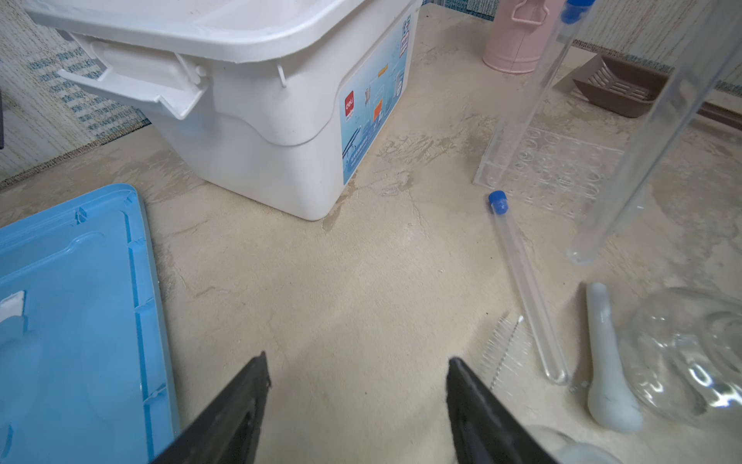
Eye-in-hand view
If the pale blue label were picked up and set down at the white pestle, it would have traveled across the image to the right.
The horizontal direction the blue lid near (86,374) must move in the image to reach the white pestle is right.
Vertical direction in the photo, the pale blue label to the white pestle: down.
